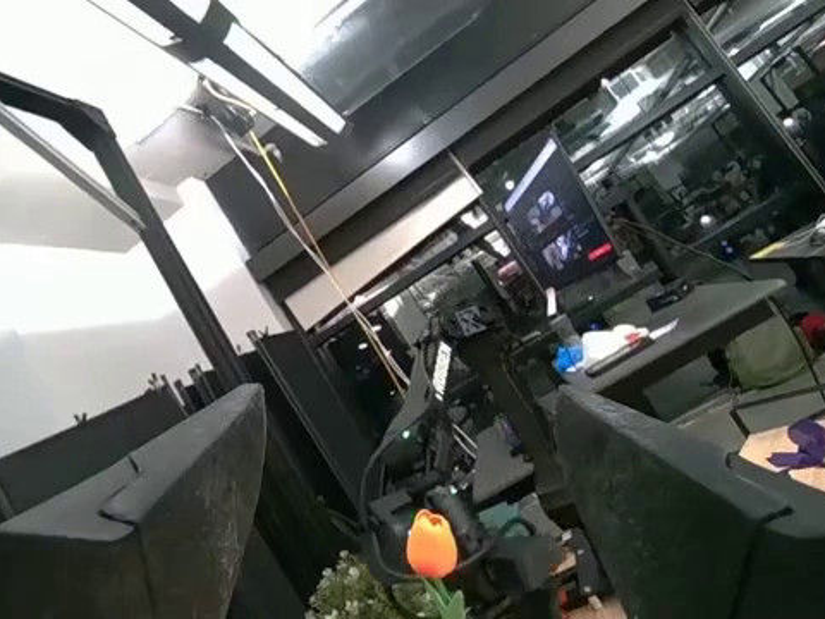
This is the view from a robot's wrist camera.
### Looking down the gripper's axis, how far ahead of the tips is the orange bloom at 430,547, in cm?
29.6 centimetres

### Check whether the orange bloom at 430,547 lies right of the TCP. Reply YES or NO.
YES

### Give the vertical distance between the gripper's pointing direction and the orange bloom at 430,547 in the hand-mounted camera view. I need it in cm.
31.9 centimetres down

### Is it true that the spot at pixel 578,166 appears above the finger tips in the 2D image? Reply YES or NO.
YES

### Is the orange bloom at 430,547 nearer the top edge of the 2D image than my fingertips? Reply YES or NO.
NO

